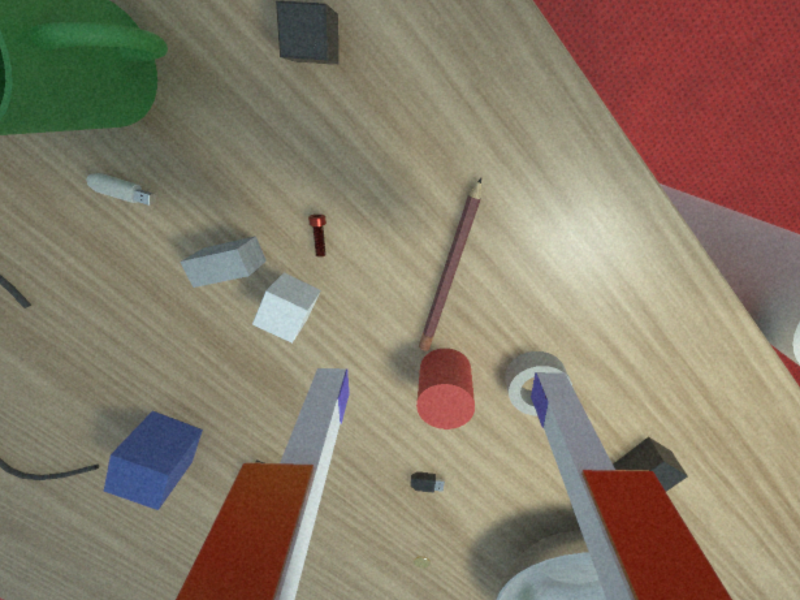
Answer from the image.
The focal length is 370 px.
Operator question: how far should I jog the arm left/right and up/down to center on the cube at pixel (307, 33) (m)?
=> left: 0.073, up: 0.153
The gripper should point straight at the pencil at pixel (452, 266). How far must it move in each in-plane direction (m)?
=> right: 0.013, up: 0.005
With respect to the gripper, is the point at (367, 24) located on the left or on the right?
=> left
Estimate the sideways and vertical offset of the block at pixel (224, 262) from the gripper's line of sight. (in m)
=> left: 0.150, up: 0.012
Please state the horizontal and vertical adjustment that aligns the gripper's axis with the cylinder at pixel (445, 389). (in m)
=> right: 0.009, down: 0.080
